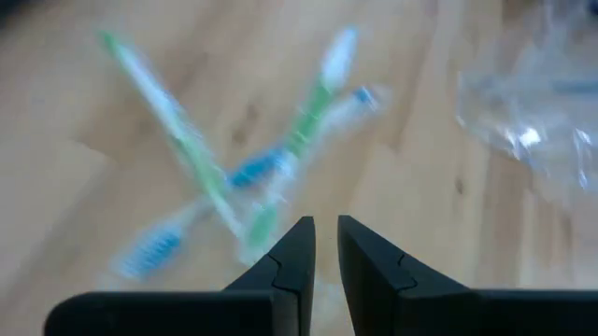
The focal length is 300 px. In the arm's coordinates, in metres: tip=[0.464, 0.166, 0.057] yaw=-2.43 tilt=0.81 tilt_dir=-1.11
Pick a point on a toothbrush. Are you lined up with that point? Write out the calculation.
Toothbrush: pixel (190, 148)
Where the gripper would land, going straight down: (290, 253)
Gap right in the image ≈ -0.058 m
Gap up in the image ≈ 0.047 m
Image right, in the arm's axes = (cos(yaw), sin(yaw)) = (cos(-2.43), sin(-2.43)) = (-0.757, -0.653)
Image up, in the arm's axes = (-sin(yaw), cos(yaw)) = (0.653, -0.757)
Move = gap right * image right + gap up * image up = -0.058 * (-0.757, -0.653) + 0.047 * (0.653, -0.757) = (0.075, 0.002) m
Goal = tip + move = (0.464, 0.166) + (0.075, 0.002) = (0.539, 0.168) m
Length of the move = sqrt(0.075^2 + 0.002^2) = 0.075 m
Lined up (within 0.02 m)? 0.075 >= 0.02, so no
